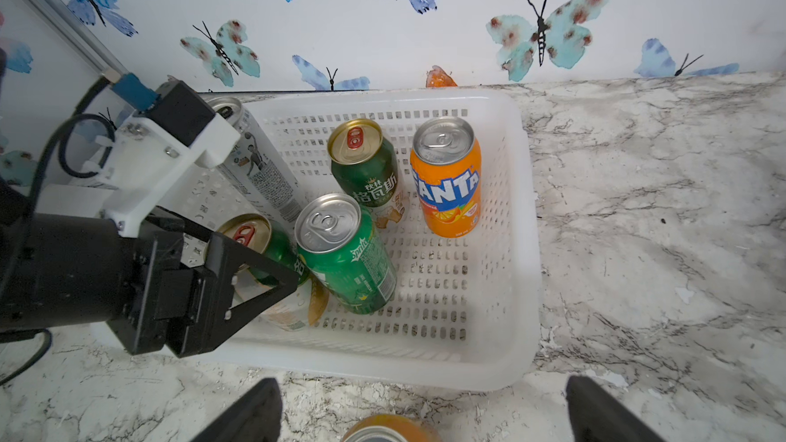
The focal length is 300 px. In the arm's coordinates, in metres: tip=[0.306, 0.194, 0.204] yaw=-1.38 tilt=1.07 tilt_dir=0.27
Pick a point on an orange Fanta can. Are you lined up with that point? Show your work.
Orange Fanta can: pixel (445, 150)
Where the gripper would land, going straight down: (450, 429)
Error right in the picture ≈ 0.012 m
Error up in the picture ≈ 0.180 m
Picture right, in the arm's axes = (cos(yaw), sin(yaw)) = (cos(-1.38), sin(-1.38)) = (0.190, -0.982)
Picture up, in the arm's axes = (-sin(yaw), cos(yaw)) = (0.982, 0.190)
Move = error right × picture right + error up × picture up = 0.012 × (0.190, -0.982) + 0.180 × (0.982, 0.190) = (0.179, 0.022) m
New position = tip + move = (0.306, 0.194) + (0.179, 0.022) = (0.485, 0.216) m
Length of the move = √(0.179² + 0.022²) = 0.180 m
Lined up (within 0.02 m)? 0.180 ≥ 0.02, so no
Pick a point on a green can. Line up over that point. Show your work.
Green can: pixel (341, 248)
Where the gripper would land, going straight down: (450, 429)
Error right in the picture ≈ -0.067 m
Error up in the picture ≈ 0.100 m
Picture right, in the arm's axes = (cos(yaw), sin(yaw)) = (cos(-1.38), sin(-1.38)) = (0.190, -0.982)
Picture up, in the arm's axes = (-sin(yaw), cos(yaw)) = (0.982, 0.190)
Move = error right × picture right + error up × picture up = -0.067 × (0.190, -0.982) + 0.100 × (0.982, 0.190) = (0.085, 0.085) m
New position = tip + move = (0.306, 0.194) + (0.085, 0.085) = (0.391, 0.279) m
Length of the move = √(0.085² + 0.085²) = 0.120 m
Lined up before moving (within 0.02 m)? 0.120 ≥ 0.02, so no
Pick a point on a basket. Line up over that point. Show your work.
Basket: pixel (454, 335)
Where the gripper would land, going straight down: (450, 429)
Error right in the picture ≈ 0.009 m
Error up in the picture ≈ 0.071 m
Picture right, in the arm's axes = (cos(yaw), sin(yaw)) = (cos(-1.38), sin(-1.38)) = (0.190, -0.982)
Picture up, in the arm's axes = (-sin(yaw), cos(yaw)) = (0.982, 0.190)
Move = error right × picture right + error up × picture up = 0.009 × (0.190, -0.982) + 0.071 × (0.982, 0.190) = (0.071, 0.005) m
New position = tip + move = (0.306, 0.194) + (0.071, 0.005) = (0.377, 0.199) m
Length of the move = √(0.071² + 0.005²) = 0.071 m
Lined up before moving (within 0.02 m)? 0.071 ≥ 0.02, so no
